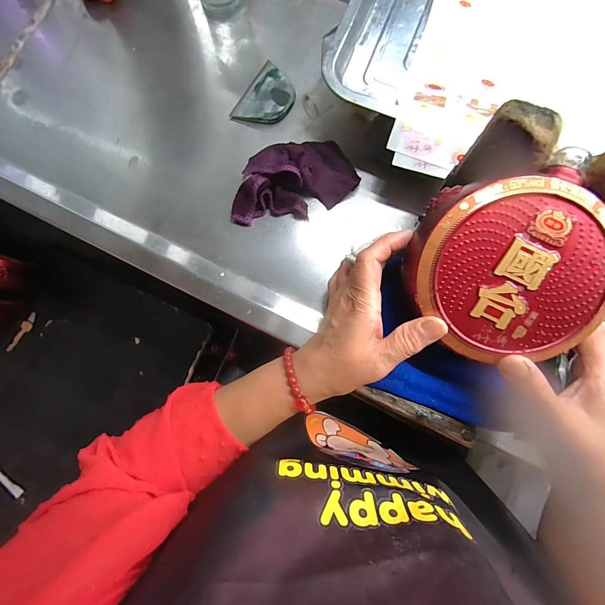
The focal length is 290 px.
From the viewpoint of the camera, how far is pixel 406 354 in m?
0.212

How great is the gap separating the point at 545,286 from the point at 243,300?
0.850 feet

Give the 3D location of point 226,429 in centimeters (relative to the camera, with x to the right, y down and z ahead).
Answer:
(-6.5, 10.8, 24.8)

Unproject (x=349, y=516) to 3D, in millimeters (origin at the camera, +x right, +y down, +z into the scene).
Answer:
(30, 137, 186)

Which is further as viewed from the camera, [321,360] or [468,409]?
[468,409]

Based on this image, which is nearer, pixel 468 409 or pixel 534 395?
pixel 534 395

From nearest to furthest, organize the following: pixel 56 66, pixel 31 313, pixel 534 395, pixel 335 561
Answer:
pixel 335 561
pixel 534 395
pixel 56 66
pixel 31 313

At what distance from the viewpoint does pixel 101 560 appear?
15.6 cm

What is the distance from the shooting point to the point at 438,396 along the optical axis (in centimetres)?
25.5

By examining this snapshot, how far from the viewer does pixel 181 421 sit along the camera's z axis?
25.7 centimetres

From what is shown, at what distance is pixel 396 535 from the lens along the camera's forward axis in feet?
0.558

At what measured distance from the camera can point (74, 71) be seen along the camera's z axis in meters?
0.415

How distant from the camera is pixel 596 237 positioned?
0.616 ft

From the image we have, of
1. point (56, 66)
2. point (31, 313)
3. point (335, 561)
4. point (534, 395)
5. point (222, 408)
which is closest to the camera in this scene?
point (335, 561)

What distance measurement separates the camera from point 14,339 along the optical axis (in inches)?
22.52

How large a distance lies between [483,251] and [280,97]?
30.1 centimetres

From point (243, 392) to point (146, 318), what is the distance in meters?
0.414

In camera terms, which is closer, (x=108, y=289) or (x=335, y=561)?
(x=335, y=561)

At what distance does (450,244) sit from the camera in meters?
0.203

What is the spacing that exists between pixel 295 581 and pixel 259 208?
31.2 cm

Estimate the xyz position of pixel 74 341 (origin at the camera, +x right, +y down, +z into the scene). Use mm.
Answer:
(-453, 78, 580)

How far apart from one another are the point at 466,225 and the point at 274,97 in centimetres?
28.7

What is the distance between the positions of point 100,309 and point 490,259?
651mm
